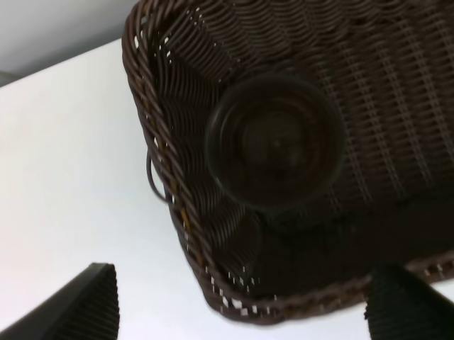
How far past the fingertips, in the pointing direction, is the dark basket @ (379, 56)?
20.0 cm.
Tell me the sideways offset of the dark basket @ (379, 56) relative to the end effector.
Right 9.8 cm.
